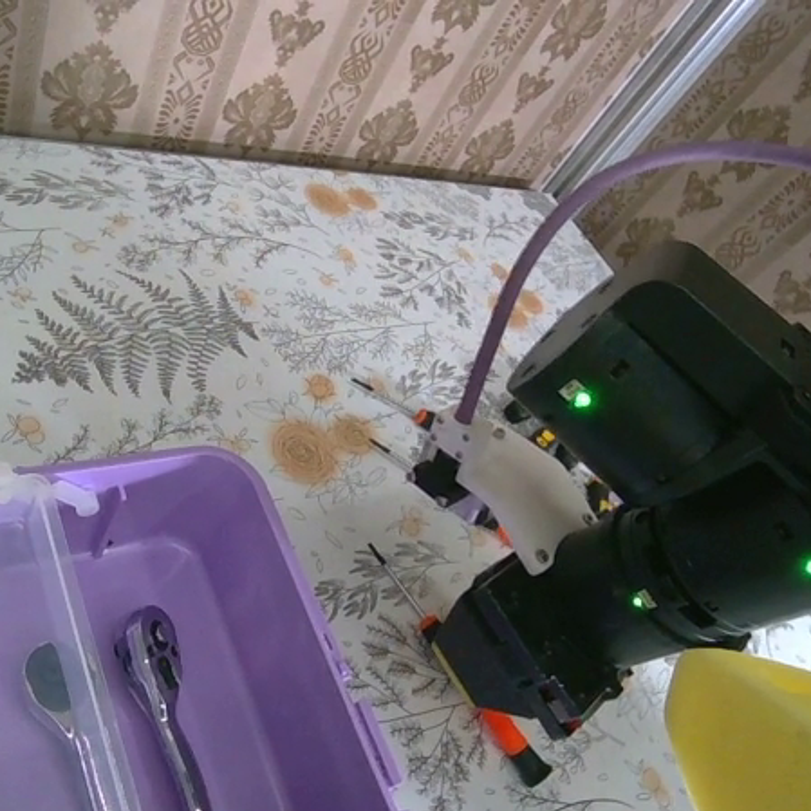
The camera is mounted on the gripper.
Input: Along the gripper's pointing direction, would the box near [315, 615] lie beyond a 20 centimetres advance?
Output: No.
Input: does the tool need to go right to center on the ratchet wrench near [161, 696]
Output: No.
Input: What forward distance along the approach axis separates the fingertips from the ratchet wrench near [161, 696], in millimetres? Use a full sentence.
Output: For the fingertips to be even with the ratchet wrench near [161, 696], the arm must advance 140 millimetres.
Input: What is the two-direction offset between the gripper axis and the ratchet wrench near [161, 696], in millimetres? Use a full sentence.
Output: In the gripper frame, pointing the fingers straight at the ratchet wrench near [161, 696] calls for a shift of 60 millimetres to the left and 148 millimetres down.
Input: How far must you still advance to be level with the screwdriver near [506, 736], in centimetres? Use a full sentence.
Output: In the pointing direction, the distance still to close between the jaws and the screwdriver near [506, 736] is 18.2 centimetres.
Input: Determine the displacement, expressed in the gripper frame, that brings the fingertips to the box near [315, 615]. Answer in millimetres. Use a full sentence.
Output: In gripper coordinates, the offset from the fingertips to the box near [315, 615] is 3 millimetres to the right, 109 millimetres down and 145 millimetres forward.
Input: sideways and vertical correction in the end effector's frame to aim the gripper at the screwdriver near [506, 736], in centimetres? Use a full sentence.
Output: The in-plane displacement from the gripper axis to the screwdriver near [506, 736] amounts to 10.1 centimetres to the right and 21.9 centimetres down.
